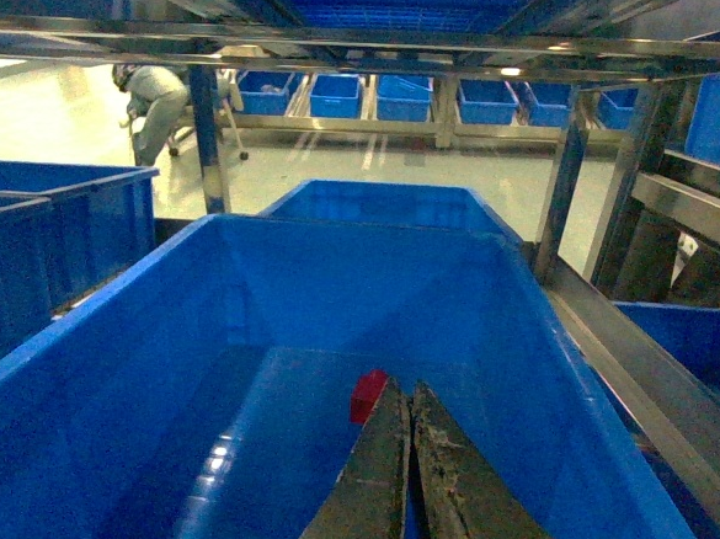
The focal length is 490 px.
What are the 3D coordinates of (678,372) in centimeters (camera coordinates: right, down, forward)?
(36.4, 11.8, 55.8)

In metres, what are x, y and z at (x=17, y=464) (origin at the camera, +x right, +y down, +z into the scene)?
(-0.183, 0.105, 0.259)

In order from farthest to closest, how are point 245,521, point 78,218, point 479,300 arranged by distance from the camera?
point 78,218 > point 479,300 > point 245,521

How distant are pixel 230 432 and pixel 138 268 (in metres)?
0.18

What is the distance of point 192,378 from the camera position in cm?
50.0

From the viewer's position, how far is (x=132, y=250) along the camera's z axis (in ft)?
3.12

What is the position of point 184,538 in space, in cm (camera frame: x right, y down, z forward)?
(-13.0, 19.9, 35.6)

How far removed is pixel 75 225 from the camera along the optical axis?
2.443 feet

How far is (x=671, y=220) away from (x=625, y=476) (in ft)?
2.22

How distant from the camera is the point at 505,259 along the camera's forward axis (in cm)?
48.0

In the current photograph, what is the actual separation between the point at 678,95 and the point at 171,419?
0.86 metres

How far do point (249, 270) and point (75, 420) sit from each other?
0.28 metres

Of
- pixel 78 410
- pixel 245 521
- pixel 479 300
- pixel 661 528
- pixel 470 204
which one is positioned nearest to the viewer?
pixel 661 528

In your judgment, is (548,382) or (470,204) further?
(470,204)

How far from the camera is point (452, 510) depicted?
0.07 meters

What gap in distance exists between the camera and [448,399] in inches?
20.51

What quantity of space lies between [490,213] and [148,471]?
22.75 inches

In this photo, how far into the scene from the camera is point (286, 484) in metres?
0.41

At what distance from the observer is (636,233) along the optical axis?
88.6 cm

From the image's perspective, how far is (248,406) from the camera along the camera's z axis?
0.49 m

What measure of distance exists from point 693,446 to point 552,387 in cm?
32.9

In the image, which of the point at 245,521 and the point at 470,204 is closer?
the point at 245,521
